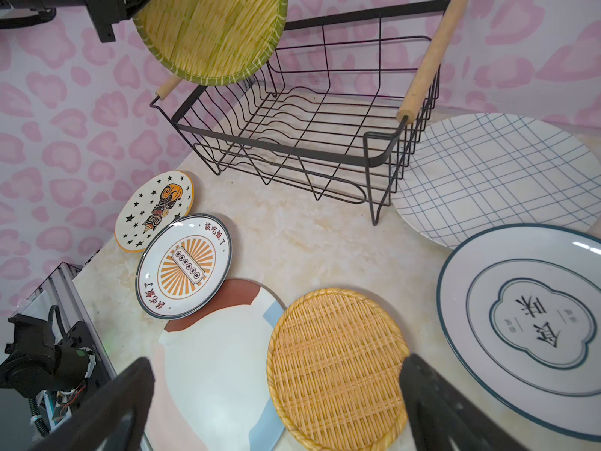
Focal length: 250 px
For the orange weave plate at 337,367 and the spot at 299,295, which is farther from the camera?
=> The spot at 299,295 is deeper.
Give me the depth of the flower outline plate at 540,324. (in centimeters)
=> Its depth is about 31.1cm.
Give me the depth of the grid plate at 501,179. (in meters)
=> Somewhere near 0.404m.
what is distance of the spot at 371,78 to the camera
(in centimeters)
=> The depth is 57.8cm.
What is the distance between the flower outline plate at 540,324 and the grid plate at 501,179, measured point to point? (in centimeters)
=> Approximately 19.2cm.
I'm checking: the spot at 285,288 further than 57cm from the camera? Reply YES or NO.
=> NO
